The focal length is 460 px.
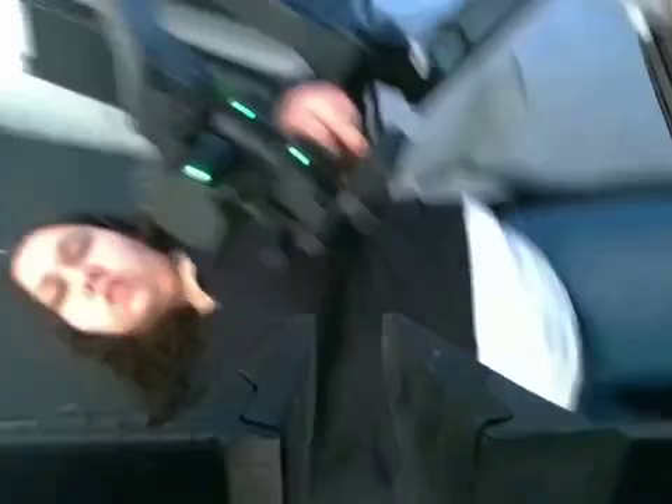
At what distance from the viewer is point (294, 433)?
66mm

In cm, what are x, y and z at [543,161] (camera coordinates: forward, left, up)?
(44.3, -19.7, 8.6)

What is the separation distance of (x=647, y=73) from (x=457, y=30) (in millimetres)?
236

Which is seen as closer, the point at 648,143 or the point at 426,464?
the point at 426,464

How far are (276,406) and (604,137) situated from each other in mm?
424

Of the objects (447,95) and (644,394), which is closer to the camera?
(644,394)

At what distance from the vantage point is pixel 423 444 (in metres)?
0.079

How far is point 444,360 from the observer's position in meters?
0.080

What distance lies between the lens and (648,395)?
337 mm

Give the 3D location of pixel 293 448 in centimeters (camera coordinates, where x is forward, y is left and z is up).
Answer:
(6.4, 0.6, -2.8)

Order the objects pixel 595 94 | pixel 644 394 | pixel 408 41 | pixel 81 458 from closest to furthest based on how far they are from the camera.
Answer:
1. pixel 81 458
2. pixel 644 394
3. pixel 595 94
4. pixel 408 41

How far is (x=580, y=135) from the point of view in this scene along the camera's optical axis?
41.5 cm

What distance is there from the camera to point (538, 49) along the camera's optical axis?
0.466m

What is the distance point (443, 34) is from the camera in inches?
21.83

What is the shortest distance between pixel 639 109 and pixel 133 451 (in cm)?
44.2

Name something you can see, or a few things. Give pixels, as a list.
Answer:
- person (122, 300)

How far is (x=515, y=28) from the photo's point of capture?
19.42 inches
